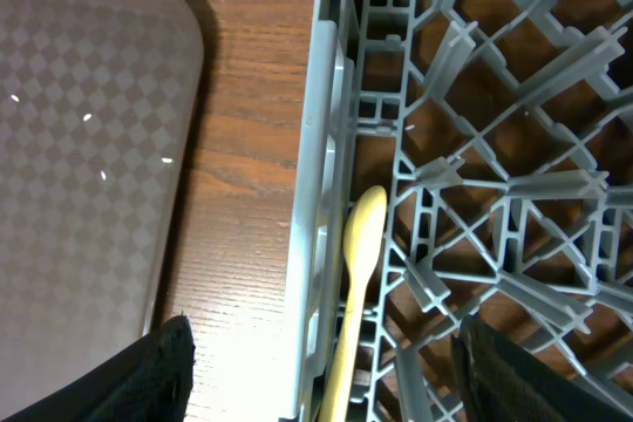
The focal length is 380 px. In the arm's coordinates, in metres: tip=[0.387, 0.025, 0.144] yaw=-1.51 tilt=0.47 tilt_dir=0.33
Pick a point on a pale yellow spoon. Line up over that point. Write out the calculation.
Pale yellow spoon: at (362, 235)
Spot straight below the gripper: (347, 275)
Offset right in the picture ≈ 0.008 m
Offset up in the picture ≈ 0.024 m
Picture right, in the arm's axes = (cos(yaw), sin(yaw)) = (cos(-1.51), sin(-1.51)) = (0.061, -0.998)
Picture up, in the arm's axes = (-sin(yaw), cos(yaw)) = (0.998, 0.061)
Move = offset right × picture right + offset up × picture up = 0.008 × (0.061, -0.998) + 0.024 × (0.998, 0.061) = (0.024, -0.007) m
Target = tip + move = (0.387, 0.025) + (0.024, -0.007) = (0.411, 0.018) m
Distance to move = √(0.024² + (-0.007)²) = 0.025 m
Lined up before the move (within 0.02 m)? 0.025 ≥ 0.02, so no
